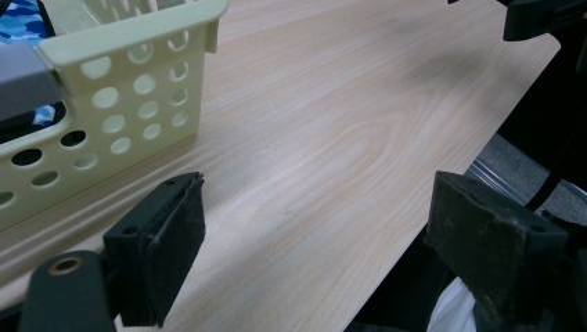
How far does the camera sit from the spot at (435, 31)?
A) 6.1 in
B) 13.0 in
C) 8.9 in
B) 13.0 in
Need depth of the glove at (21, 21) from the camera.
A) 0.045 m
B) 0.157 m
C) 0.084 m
B) 0.157 m
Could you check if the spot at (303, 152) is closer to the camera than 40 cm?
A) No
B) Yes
B) Yes
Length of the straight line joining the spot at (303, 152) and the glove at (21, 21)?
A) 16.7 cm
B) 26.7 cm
A) 16.7 cm
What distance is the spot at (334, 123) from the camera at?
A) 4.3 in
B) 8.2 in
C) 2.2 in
B) 8.2 in
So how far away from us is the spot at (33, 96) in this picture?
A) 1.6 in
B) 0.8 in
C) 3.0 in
C) 3.0 in
